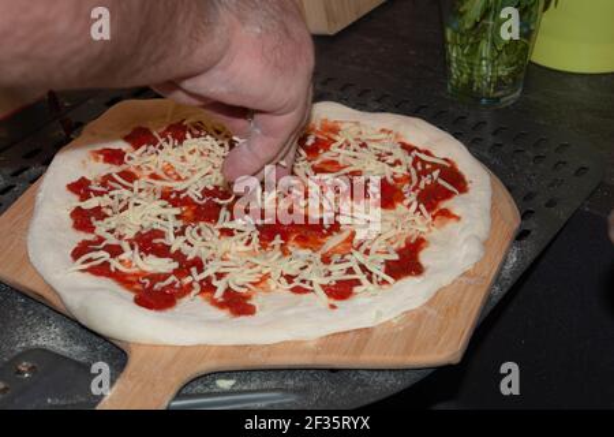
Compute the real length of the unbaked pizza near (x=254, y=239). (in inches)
The longest side of the unbaked pizza near (x=254, y=239) is approximately 12.1 in.
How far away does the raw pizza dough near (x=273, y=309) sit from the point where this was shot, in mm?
Along the camera's viewing axis, the raw pizza dough near (x=273, y=309) is 825 mm out.
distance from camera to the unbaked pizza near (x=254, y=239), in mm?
The range from the camera to the unbaked pizza near (x=254, y=239) is 874 mm.
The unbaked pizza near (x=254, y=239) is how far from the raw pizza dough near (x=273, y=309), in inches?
The estimated distance from the unbaked pizza near (x=254, y=239) to the raw pizza dough near (x=273, y=309) is 2.6 in.
